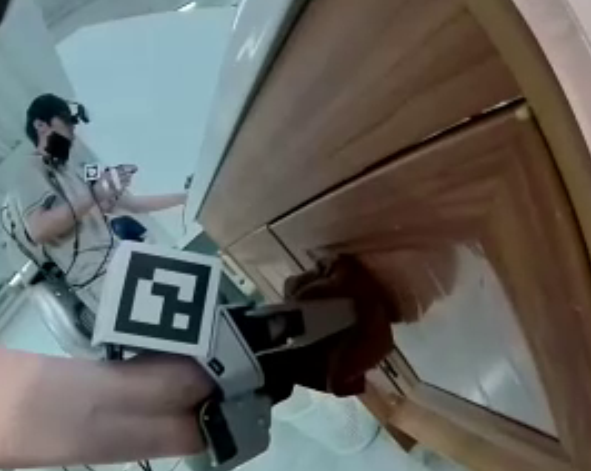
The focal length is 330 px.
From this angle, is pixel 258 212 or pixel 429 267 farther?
pixel 258 212

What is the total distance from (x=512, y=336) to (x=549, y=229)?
0.09 meters

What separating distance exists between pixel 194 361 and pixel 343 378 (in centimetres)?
12.7

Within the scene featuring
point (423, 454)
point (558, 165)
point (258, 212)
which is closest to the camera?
point (558, 165)

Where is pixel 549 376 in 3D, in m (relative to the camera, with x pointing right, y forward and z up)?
(0.140, 0.145, -0.066)

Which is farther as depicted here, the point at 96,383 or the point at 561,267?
the point at 96,383

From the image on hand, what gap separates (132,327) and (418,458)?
0.79 m

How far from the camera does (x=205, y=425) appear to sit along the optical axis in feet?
0.62

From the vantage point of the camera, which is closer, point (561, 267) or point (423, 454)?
point (561, 267)

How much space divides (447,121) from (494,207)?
0.120ft

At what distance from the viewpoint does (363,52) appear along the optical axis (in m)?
0.13

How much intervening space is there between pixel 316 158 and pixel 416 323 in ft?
0.50

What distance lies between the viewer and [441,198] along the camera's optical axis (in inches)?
5.62

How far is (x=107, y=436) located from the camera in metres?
0.15

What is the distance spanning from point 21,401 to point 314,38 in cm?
23.0

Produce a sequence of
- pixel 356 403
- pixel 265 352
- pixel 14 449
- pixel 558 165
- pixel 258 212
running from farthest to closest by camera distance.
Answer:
pixel 356 403 → pixel 258 212 → pixel 265 352 → pixel 14 449 → pixel 558 165

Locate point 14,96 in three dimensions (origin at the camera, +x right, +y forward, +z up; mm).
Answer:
(-2486, 2592, 1449)

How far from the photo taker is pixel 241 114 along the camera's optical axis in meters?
0.22

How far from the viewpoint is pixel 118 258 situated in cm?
19.0

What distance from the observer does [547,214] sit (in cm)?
10.3

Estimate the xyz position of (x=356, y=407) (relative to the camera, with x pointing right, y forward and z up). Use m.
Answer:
(0.172, 0.814, -0.457)

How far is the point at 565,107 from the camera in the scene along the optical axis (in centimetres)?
8.1

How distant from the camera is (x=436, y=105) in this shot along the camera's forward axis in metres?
0.12
